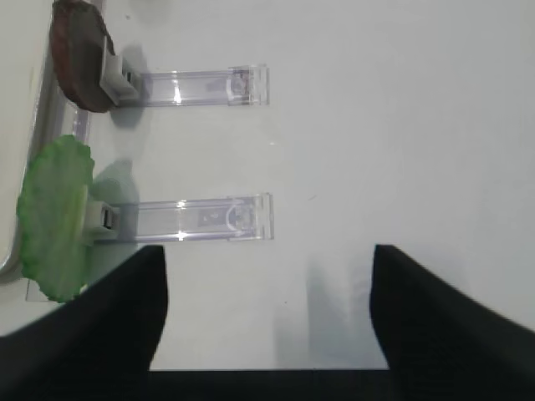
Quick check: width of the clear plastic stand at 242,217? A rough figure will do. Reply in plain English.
To fit around the clear plastic stand at 242,217, the fingers should spread 3 cm.

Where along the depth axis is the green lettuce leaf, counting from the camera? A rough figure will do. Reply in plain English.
The range from the camera to the green lettuce leaf is 26 cm.

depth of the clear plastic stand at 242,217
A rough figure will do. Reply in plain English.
The clear plastic stand at 242,217 is at a depth of 34 cm.

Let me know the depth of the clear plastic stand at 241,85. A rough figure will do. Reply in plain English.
From the viewpoint of this photo, the clear plastic stand at 241,85 is 38 cm away.

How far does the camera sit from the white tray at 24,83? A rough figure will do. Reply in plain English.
Measured from the camera, the white tray at 24,83 is 39 cm away.

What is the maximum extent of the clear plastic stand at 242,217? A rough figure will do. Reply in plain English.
Physically, the clear plastic stand at 242,217 is about 13 cm in length.

